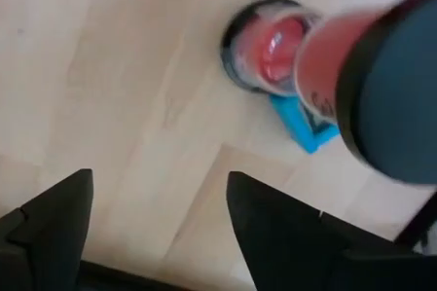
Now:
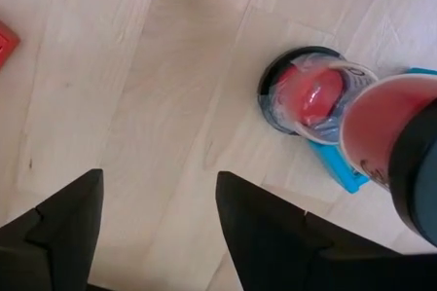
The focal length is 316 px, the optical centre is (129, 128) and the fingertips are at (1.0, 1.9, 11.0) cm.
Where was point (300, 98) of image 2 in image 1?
[260, 48]
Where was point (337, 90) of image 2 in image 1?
[297, 39]
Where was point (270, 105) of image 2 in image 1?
[231, 58]
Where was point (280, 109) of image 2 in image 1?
[241, 60]
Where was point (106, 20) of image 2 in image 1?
out of view
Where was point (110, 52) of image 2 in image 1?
out of view
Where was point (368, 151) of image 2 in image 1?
[318, 83]
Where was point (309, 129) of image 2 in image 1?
[269, 81]
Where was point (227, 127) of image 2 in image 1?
[188, 81]
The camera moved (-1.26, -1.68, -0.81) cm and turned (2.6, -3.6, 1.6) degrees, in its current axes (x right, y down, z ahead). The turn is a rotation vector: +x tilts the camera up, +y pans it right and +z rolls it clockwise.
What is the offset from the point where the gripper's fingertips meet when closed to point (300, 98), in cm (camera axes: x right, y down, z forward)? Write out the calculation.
Match in image 1: (260, 48)
Lens distortion: small
With the camera's turn undone = (260, 48) rotated by (-2.6, 3.6, -1.6) degrees = (280, 57)
Disparity in y = 57 − 98 = -41 px
Pixels from centre = 57 − 128 = -71 px
Depth = (focal length × move down − pixels from centre × move ahead) ÷ disparity = (316 × (-1.68) − (-71) × (-0.81)) ÷ (-41) = (-530.88 − 57.51) ÷ (-41) = -588.39 ÷ (-41) = 14.4 cm
Right of the camera = (x − centre x) × depth ÷ focal length = (300 − 129) × 14.4 ÷ 316 = 7.8 cm
Down from the camera = (y − centre y) × depth ÷ focal length = (98 − 128) × 14.4 ÷ 316 = -1.4 cm
From the fingertips = (right, down, depth) − fingertips = (7.8, -1.4, 14.4) − (1.0, 1.9, 11.0) = (6.8, -3.3, 3.4) cm
Between the fingers? no
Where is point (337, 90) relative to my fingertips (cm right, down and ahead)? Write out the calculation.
Match in image 1: (297, 39)
Lens distortion: small
With the camera's turn undone = (297, 39) rotated by (-2.6, 3.6, -1.6) degrees = (319, 46)
Disparity in y = 46 − 90 = -44 px
Pixels from centre = 46 − 128 = -82 px
Depth = (focal length × move down − pixels from centre × move ahead) ÷ disparity = (316 × (-1.68) − (-82) × (-0.81)) ÷ (-44) = (-530.88 − 66.42) ÷ (-44) = -597.3 ÷ (-44) = 13.6 cm
Right of the camera = (x − centre x) × depth ÷ focal length = (337 − 129) × 13.6 ÷ 316 = 9.0 cm
Down from the camera = (y − centre y) × depth ÷ focal length = (90 − 128) × 13.6 ÷ 316 = -1.6 cm
From the fingertips = (right, down, depth) − fingertips = (9.0, -1.6, 13.6) − (1.0, 1.9, 11.0) = (8.0, -3.5, 2.6) cm
Between the fingers? no
